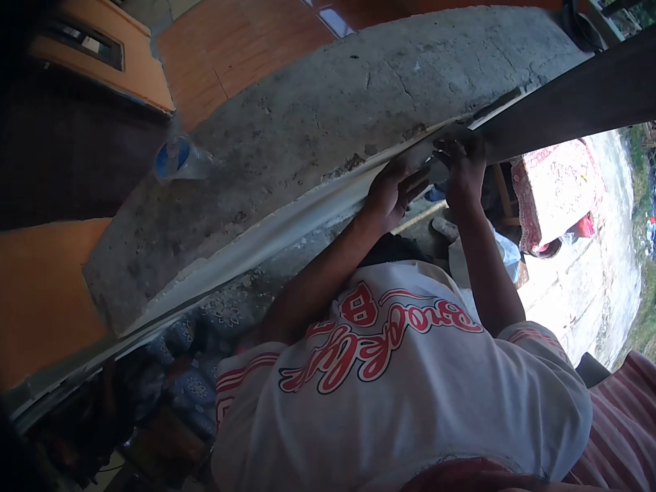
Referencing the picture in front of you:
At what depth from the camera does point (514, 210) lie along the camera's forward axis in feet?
3.683

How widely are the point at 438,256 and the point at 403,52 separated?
126.9 cm

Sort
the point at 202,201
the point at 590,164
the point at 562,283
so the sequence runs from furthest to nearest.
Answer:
the point at 562,283
the point at 590,164
the point at 202,201

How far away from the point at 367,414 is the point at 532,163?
1.293m

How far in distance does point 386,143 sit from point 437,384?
12.43 inches

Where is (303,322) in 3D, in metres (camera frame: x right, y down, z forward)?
(-0.040, 0.120, 0.387)

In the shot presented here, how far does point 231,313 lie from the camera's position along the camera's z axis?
1.623 metres

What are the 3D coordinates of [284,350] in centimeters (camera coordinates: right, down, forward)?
(-6.1, 13.9, 31.6)

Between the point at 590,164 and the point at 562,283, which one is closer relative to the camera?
the point at 590,164

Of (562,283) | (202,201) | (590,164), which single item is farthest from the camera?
(562,283)

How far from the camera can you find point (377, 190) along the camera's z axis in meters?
0.410

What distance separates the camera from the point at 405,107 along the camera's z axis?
32.9cm

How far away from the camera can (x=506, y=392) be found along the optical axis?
0.155m

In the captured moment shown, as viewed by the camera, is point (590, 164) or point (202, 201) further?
point (590, 164)

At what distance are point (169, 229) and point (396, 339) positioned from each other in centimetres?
40.7

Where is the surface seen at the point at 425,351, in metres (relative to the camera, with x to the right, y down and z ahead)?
(0.092, 0.102, 0.216)

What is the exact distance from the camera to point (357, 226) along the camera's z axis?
41.0 cm

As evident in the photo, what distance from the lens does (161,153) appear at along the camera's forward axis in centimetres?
29.9

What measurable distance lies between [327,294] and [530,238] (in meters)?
1.160

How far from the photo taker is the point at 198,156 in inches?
13.89

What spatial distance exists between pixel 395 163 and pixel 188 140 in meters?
0.346

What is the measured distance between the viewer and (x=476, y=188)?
1.085 feet
